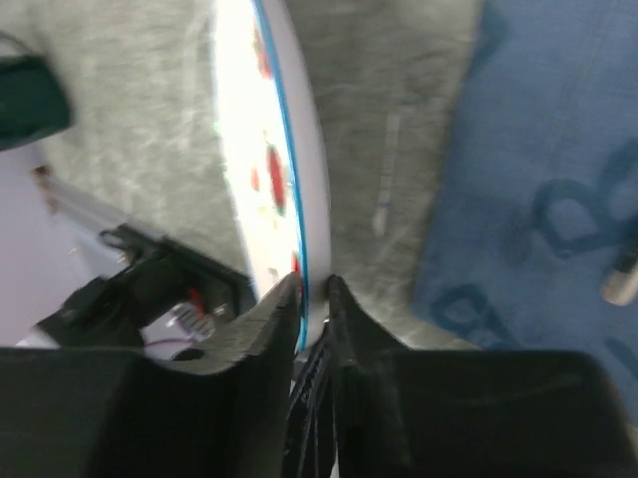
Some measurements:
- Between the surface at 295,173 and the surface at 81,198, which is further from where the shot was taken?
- The surface at 81,198.
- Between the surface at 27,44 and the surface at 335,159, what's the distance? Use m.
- 0.390 m.
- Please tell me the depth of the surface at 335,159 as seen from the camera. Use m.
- 0.264 m.
